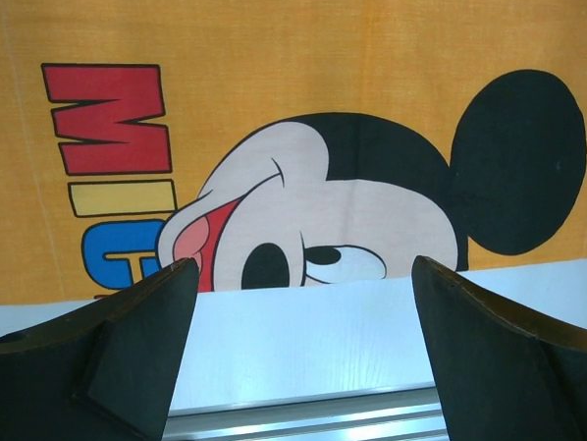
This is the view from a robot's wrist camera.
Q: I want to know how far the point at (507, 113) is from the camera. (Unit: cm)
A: 31 centimetres
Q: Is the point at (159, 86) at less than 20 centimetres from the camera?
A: no
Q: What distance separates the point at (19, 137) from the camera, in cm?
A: 26 centimetres
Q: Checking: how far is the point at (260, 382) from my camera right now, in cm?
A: 37 centimetres
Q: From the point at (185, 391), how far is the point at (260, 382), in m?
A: 0.07 metres
